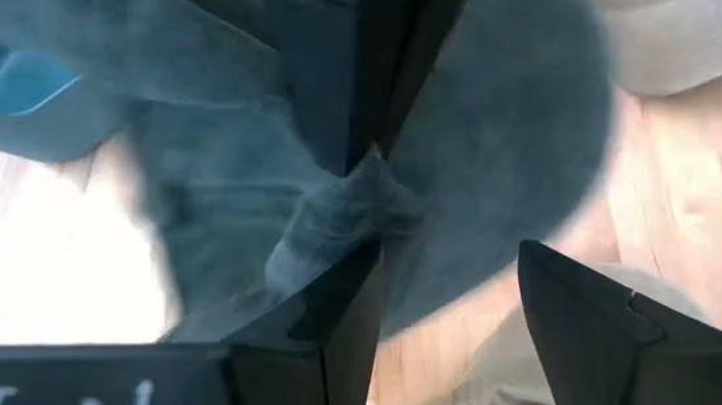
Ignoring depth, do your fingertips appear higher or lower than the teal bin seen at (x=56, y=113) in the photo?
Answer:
lower
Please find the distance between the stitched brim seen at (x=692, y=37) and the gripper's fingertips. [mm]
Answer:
roughly 353 millimetres
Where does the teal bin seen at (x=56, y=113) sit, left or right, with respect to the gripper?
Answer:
left
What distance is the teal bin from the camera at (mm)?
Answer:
roughly 322 millimetres
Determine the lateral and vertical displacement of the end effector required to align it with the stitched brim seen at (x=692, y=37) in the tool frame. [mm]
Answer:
right 217 millimetres, up 53 millimetres
